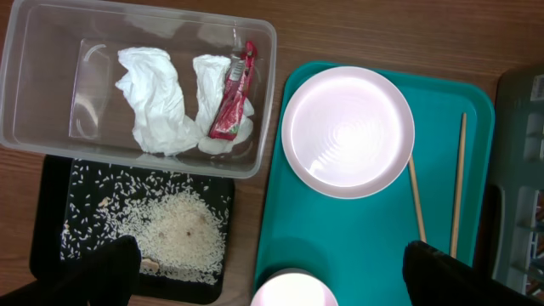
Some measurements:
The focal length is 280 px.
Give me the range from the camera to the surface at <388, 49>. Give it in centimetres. 40.9
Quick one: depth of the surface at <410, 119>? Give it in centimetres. 38.7
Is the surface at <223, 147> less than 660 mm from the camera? Yes
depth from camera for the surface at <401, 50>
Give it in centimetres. 40.8
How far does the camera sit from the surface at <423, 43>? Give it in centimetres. 40.8
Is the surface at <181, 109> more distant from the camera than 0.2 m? Yes
